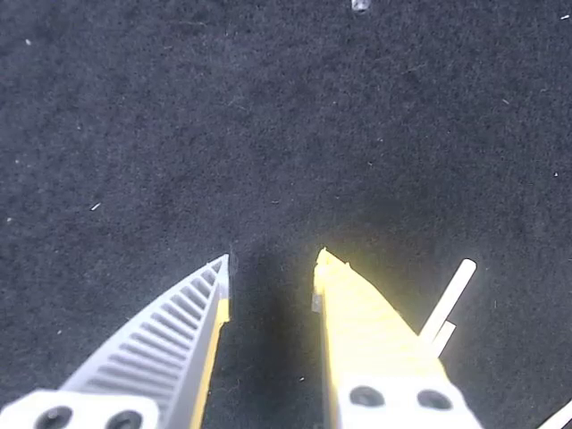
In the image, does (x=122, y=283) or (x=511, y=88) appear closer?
(x=122, y=283)

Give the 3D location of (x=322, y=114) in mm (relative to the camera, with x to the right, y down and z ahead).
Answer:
(17, -34, 148)

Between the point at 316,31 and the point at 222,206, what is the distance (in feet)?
0.232

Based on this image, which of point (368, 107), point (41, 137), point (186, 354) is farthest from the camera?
point (368, 107)

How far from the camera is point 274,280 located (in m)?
0.148

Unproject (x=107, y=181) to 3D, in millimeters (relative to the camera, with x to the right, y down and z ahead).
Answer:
(-55, -9, 133)

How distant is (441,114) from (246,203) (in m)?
0.084

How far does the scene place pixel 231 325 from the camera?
0.479 ft

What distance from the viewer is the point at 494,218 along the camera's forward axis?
167 mm

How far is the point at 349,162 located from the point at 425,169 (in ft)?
0.105

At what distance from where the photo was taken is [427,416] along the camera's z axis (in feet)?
0.232

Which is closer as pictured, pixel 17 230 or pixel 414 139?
pixel 17 230

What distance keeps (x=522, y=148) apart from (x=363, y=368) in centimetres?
13.2

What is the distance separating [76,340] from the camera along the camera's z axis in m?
0.135

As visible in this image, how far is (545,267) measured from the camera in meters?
0.174

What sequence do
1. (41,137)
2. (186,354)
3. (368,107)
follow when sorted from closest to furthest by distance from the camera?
(186,354) < (41,137) < (368,107)

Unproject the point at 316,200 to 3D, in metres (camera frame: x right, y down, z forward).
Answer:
(0.015, -0.003, 0.150)

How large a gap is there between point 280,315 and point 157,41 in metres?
0.103

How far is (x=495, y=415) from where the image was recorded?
0.569 feet

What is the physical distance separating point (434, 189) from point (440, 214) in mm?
10

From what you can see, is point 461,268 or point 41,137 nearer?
point 41,137

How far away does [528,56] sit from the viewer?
16.6 cm

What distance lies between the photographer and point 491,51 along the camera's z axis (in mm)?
162
